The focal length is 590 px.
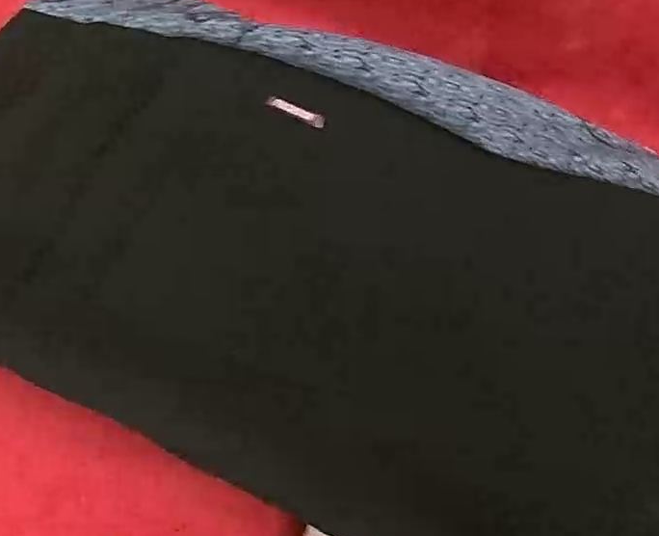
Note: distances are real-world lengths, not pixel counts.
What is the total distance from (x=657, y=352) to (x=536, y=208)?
7.1 centimetres

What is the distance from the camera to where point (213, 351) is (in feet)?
0.589

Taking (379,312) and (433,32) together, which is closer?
(379,312)

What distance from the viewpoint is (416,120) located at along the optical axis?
23.7cm

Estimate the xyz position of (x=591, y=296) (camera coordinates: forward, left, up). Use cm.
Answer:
(20.4, -9.5, -0.6)

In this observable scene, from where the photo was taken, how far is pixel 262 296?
0.631 feet

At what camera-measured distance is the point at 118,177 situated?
0.662 feet

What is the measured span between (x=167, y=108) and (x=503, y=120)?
13.2 centimetres

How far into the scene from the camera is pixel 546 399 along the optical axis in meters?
0.183

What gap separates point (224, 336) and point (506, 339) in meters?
0.093

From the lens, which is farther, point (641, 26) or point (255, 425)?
point (641, 26)

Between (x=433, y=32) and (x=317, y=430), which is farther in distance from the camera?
(x=433, y=32)

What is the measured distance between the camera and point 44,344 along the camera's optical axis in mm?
169

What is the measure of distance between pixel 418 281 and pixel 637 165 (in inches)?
4.44

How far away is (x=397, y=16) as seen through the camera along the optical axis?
0.285m

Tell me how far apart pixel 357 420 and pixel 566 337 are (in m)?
0.081

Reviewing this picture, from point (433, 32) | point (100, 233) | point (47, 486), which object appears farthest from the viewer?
point (433, 32)

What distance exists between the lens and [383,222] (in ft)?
0.697

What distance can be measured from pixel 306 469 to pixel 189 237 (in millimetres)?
87

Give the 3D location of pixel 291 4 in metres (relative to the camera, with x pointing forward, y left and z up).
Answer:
(0.289, 0.019, 0.139)

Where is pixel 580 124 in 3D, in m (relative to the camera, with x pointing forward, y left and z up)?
(0.244, -0.108, 0.069)

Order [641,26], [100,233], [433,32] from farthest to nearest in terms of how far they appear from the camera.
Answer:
[433,32] → [641,26] → [100,233]

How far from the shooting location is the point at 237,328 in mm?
185
